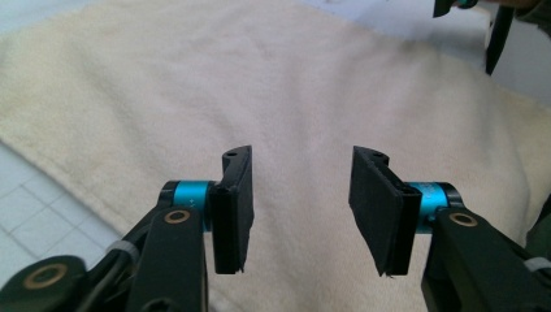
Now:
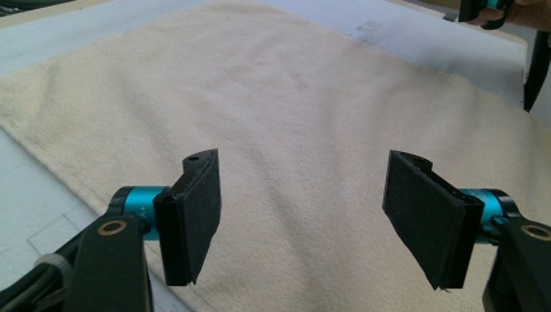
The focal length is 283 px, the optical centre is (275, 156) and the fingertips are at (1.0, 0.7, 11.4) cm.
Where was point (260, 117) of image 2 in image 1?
[225, 85]
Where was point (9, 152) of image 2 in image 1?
out of view
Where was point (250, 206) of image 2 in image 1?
[214, 167]
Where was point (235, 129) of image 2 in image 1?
[200, 96]
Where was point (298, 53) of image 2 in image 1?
[264, 25]
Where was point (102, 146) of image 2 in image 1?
[60, 117]
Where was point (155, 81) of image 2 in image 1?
[116, 54]
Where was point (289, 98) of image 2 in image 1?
[254, 66]
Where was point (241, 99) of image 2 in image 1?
[206, 69]
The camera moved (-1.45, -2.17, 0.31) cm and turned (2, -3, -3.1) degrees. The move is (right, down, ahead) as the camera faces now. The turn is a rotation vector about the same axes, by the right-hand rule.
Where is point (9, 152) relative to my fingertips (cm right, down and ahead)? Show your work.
Same point in image 1: out of view, so can't triangulate
Estimated depth ≈ 19.4 cm
Right of the camera ≈ -18.4 cm
Down from the camera ≈ -0.2 cm
From the fingertips = (right, down, depth) - fingertips = (-18.4, -0.2, 19.4) - (1.0, 0.7, 11.4) = (-19.4, -0.9, 8.0) cm
Between the fingers? no
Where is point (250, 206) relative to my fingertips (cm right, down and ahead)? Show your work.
Same point in image 1: (214, 167)
Lens distortion: small
With the camera's turn undone = (214, 167) rotated by (-2, 3, 3.1) degrees = (228, 174)
Disparity in y = 174 - 206 = -32 px
Pixels from centre = 174 - 156 = 18 px
Depth = (focal length · move down - pixels from centre · move ahead) / disparity = (283 · (-2.17) - 18 · 0.31) / (-32) = (-614.11 - 5.58) / (-32) = -619.69 / (-32) = 19.4 cm
Right of the camera = (x - centre x) · depth / focal length = (250 - 275) · 19.4 / 283 = -1.7 cm
Down from the camera = (y - centre y) · depth / focal length = (206 - 156) · 19.4 / 283 = 3.4 cm
From the fingertips = (right, down, depth) - fingertips = (-1.7, 3.4, 19.4) - (1.0, 0.7, 11.4) = (-2.7, 2.7, 8.0) cm
Between the fingers? no
